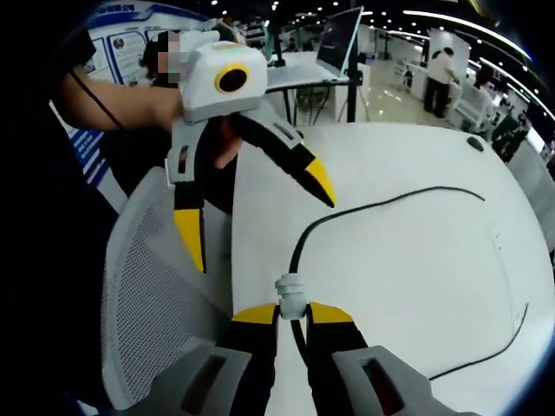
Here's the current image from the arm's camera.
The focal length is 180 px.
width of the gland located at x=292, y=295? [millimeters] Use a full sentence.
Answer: The gland located at x=292, y=295 measures 17 millimeters across.
